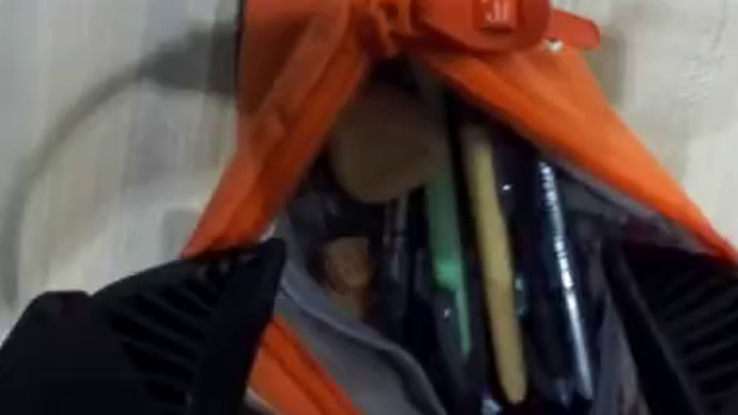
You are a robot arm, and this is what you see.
Q: How far are point (45, 148) and point (134, 408) from each other, in meters? Digits only.
A: 0.17
Q: Camera distance of point (134, 408), in meters? Digits only.
A: 0.12
Q: How far apart, point to point, are point (72, 367) and point (70, 97), in meters? Digits only.
A: 0.15
Q: Work out how far point (70, 97) is from the camera's viewpoint. Use meters. Digits only.
A: 0.26
Q: Compare the depth of point (72, 367) and point (45, 148). Which is farther?
A: point (45, 148)
Q: Given 0.2 m, is point (373, 256) nearer the camera than that?
A: no
Q: What distance separates point (632, 92) from point (10, 158), in meters? Digits only.
A: 0.23
Q: Along the viewing direction, how far away is point (10, 158), in meters? Digits only.
A: 0.26
